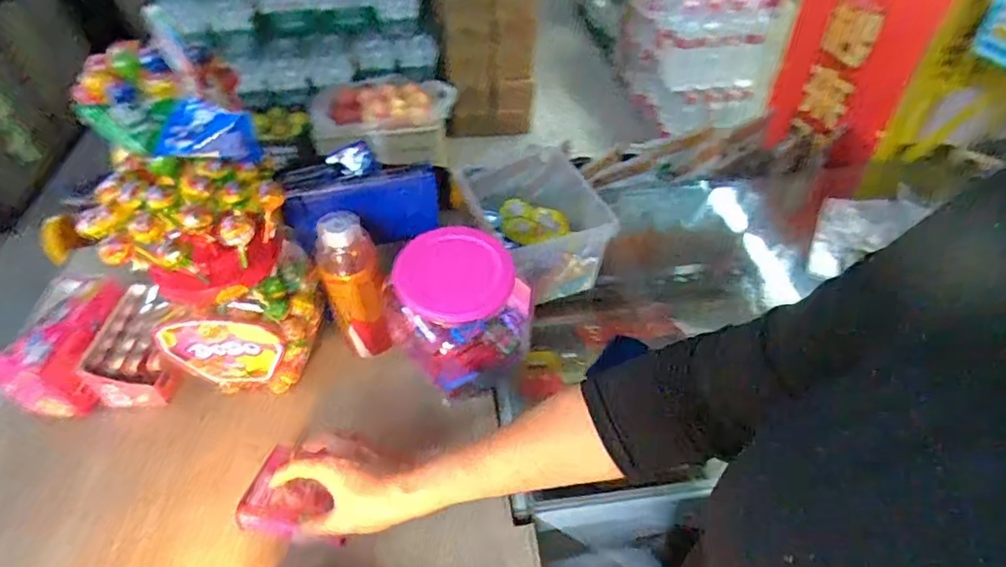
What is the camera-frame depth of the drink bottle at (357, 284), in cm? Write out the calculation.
Opposite edges: (335, 211), (369, 357)
Real span across the view ~ 17.1 cm
Span in the image = sqrt((369 - 335)**2 + (357 - 211)**2) = 150 px
Focal length ~ 550 px
Depth = focal length * real span / span in the image = 550 * 17.1 / 150 = 62.7 cm
